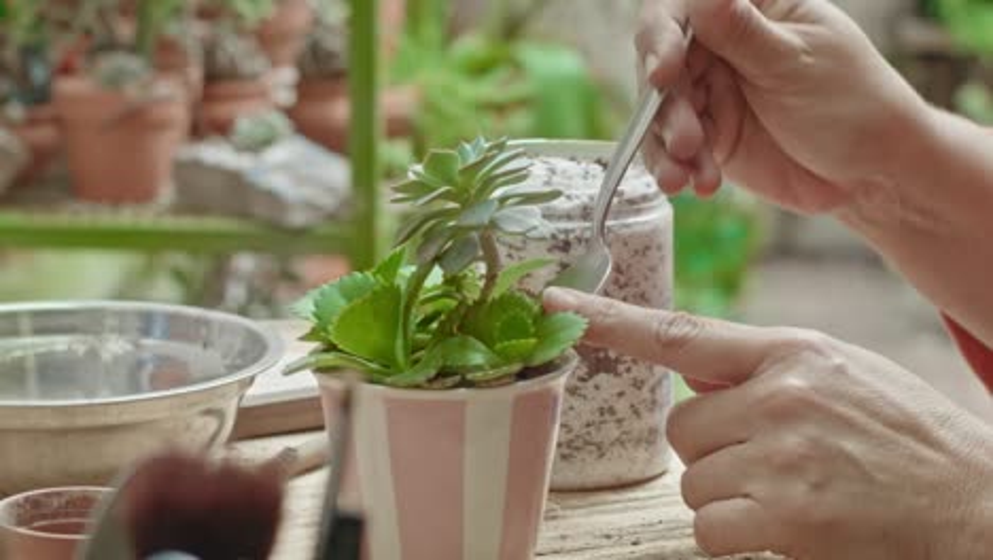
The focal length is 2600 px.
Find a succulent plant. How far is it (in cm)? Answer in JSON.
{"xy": [444, 285], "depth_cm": 101.9}
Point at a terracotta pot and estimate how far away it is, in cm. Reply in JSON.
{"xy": [117, 141], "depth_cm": 216.8}
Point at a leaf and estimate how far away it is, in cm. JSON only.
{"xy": [336, 365], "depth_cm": 99.2}
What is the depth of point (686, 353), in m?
1.05
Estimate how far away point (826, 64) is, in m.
1.24
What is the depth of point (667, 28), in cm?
120.7
